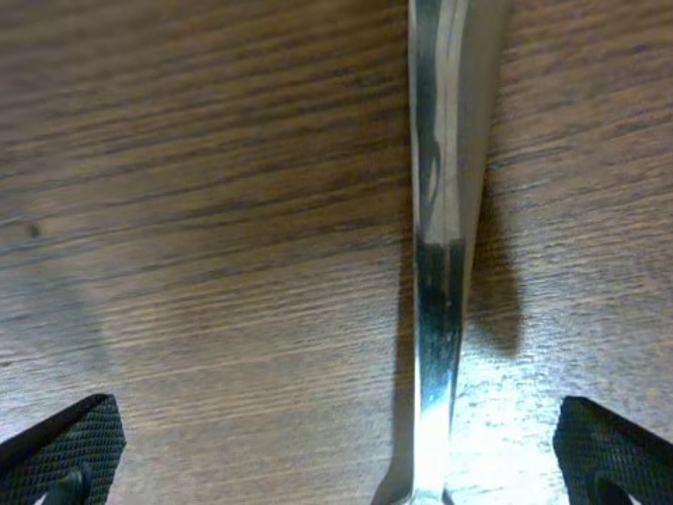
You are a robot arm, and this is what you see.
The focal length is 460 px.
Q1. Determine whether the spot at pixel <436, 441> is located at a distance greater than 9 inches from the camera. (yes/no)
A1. No

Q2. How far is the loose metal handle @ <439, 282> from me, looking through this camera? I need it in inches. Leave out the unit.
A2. 4.0

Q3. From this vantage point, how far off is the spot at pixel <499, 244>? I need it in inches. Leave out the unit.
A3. 3.9

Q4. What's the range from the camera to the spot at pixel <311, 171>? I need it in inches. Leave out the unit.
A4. 3.7

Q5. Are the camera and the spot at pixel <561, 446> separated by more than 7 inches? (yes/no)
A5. No

